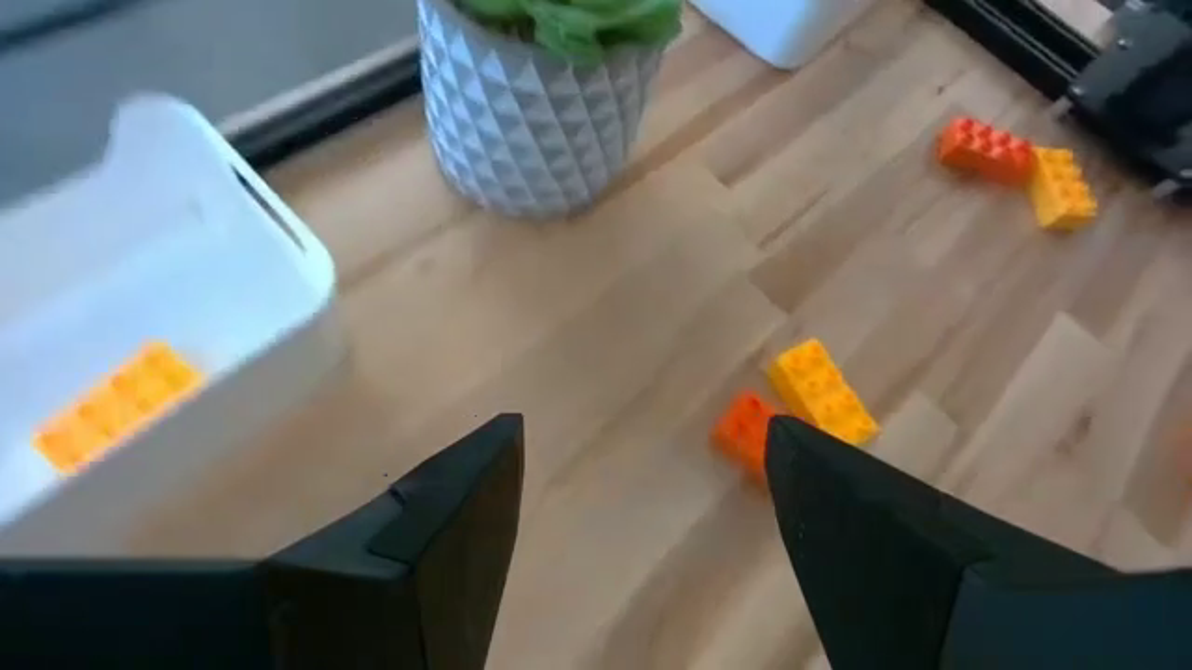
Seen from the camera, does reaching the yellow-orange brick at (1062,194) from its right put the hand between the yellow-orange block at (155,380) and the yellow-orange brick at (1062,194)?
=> no
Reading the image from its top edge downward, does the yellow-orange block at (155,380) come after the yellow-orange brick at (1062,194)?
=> yes
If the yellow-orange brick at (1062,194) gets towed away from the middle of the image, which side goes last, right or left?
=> left
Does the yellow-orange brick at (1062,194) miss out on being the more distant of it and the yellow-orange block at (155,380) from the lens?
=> no
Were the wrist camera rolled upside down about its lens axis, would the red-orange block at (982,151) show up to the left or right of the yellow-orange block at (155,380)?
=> left
